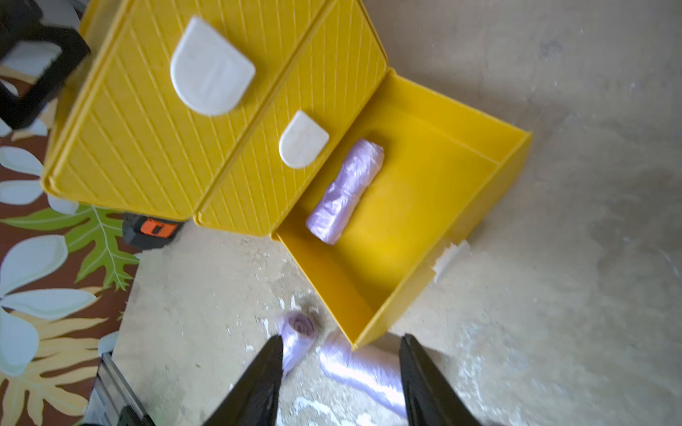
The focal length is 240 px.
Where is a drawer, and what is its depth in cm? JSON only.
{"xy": [455, 154], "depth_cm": 23.2}
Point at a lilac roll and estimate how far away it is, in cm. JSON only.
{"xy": [330, 216], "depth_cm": 25.3}
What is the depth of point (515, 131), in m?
0.16
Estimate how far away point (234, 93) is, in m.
0.14
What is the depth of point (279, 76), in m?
0.15
